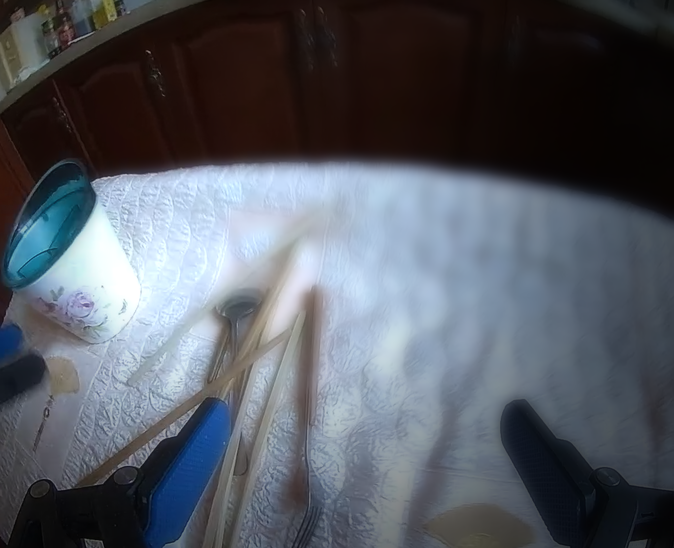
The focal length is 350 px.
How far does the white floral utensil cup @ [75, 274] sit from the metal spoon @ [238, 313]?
14.5 centimeters
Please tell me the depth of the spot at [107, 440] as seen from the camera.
21.5 centimeters
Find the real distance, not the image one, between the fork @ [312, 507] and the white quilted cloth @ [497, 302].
20.4 centimeters
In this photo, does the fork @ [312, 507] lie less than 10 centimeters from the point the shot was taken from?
No
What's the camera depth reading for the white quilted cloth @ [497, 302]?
25.6 centimeters
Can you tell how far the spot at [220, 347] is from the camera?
26.0 centimeters
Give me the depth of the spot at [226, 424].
11.0 centimeters
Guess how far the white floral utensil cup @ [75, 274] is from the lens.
22.0 centimeters
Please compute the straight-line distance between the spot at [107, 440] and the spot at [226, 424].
20.0 centimeters
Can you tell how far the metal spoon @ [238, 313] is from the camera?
27.8 centimeters
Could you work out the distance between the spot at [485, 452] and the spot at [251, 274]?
23.8 centimeters
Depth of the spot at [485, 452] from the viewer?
18.7 centimeters
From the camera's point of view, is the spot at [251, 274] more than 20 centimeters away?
Yes
